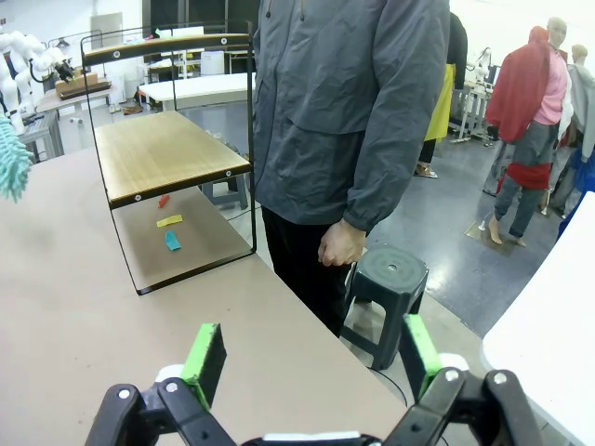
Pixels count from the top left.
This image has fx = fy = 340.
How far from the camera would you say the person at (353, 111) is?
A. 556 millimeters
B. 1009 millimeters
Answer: A. 556 millimeters
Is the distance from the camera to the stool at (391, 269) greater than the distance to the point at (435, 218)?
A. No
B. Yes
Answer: A. No
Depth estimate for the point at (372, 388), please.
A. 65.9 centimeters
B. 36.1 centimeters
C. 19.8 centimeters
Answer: B. 36.1 centimeters
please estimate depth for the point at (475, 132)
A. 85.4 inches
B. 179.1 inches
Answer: B. 179.1 inches
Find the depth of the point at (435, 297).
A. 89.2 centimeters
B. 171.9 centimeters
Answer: B. 171.9 centimeters
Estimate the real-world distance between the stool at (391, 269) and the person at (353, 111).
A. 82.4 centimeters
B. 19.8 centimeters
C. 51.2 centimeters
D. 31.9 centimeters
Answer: A. 82.4 centimeters
